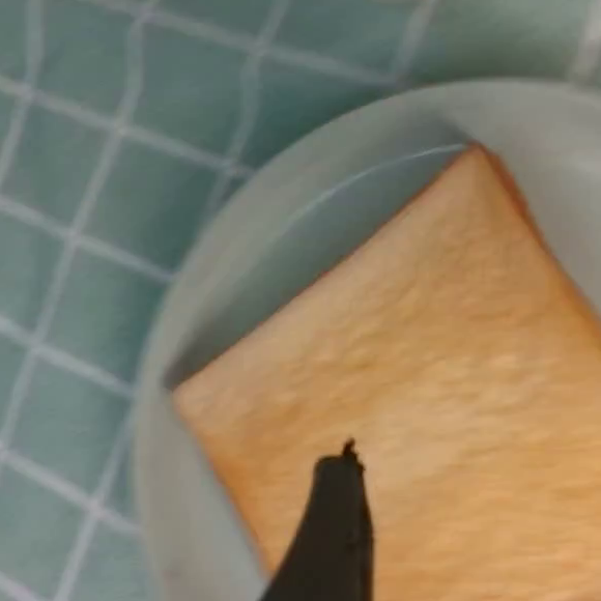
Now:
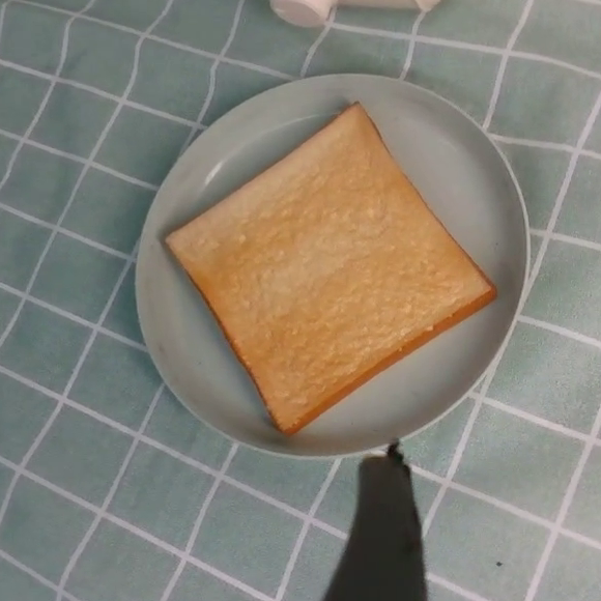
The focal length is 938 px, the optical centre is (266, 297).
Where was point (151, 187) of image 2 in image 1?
[165, 275]
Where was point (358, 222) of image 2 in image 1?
[487, 376]
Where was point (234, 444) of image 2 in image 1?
out of view
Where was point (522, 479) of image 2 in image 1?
out of view
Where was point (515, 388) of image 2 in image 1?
out of view
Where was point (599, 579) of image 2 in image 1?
out of view
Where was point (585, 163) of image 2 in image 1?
out of view
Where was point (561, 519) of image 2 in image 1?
out of view
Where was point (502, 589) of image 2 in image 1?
out of view
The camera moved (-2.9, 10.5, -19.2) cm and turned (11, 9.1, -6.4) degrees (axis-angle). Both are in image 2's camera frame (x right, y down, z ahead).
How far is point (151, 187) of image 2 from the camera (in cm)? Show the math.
In image 1: (165, 275)
Lens distortion: small
With the camera's turn undone = (165, 275) rotated by (-11, -9.1, 6.4) degrees = (1, 438)
Shift in y = 438 − 187 = 251 px
Pixels from centre = 438 − 297 = 141 px
Depth = (focal length × move down − pixels from centre × move ahead) / shift = (938 × 10.5 − 141 × (-19.2)) / 251 = (9849 − (-2707.2)) / 251 = 12556.2 / 251 = 50.0 cm
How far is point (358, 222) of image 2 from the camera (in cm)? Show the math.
In image 1: (487, 376)
Lens distortion: small
With the camera's turn undone = (487, 376) rotated by (-11, -9.1, 6.4) degrees = (319, 575)
Shift in y = 575 − 222 = 353 px
Pixels from centre = 575 − 297 = 278 px
Depth = (focal length × move down − pixels from centre × move ahead) / shift = (938 × 10.5 − 278 × (-19.2)) / 353 = (9849 − (-5337.6)) / 353 = 15186.6 / 353 = 43.0 cm
